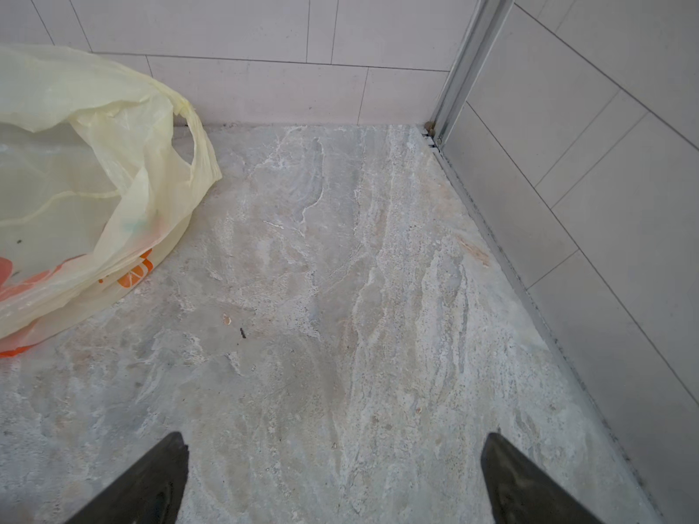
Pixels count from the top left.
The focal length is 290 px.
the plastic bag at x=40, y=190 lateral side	left
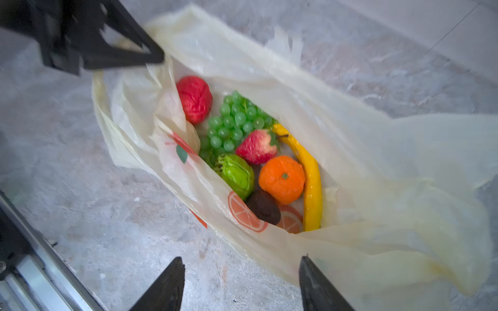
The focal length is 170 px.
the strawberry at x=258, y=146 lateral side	right
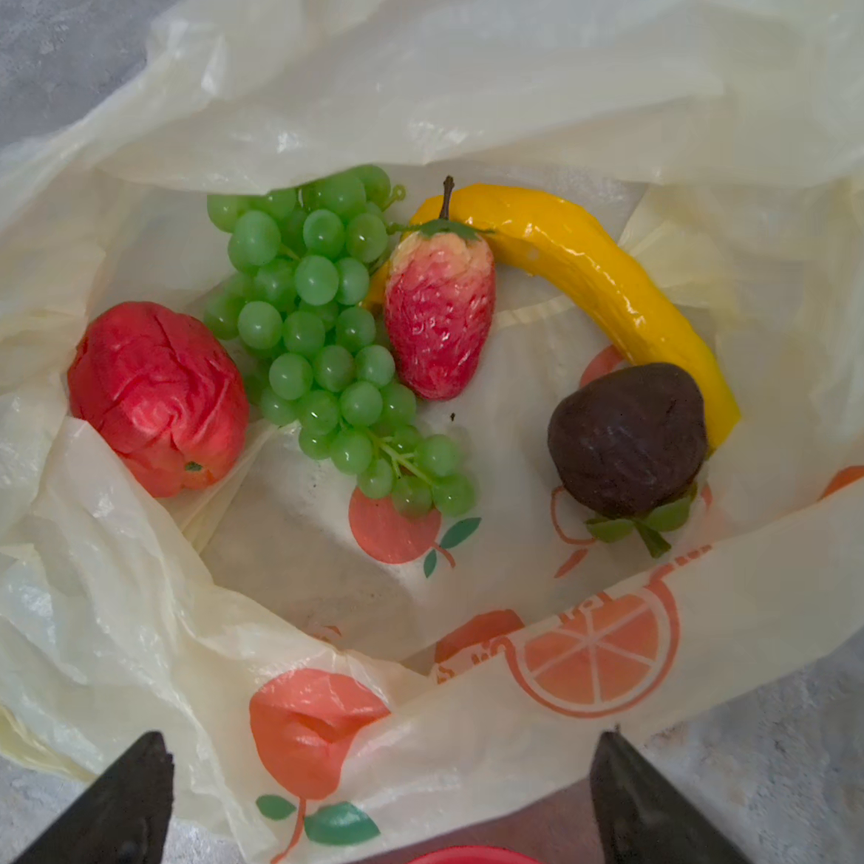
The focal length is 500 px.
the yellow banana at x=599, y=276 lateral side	right
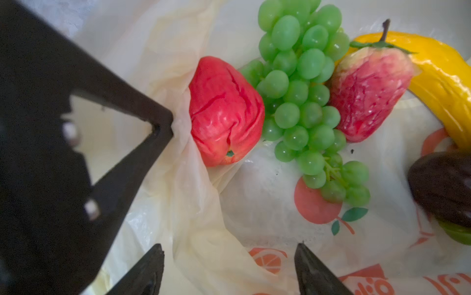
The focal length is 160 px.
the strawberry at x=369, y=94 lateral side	right
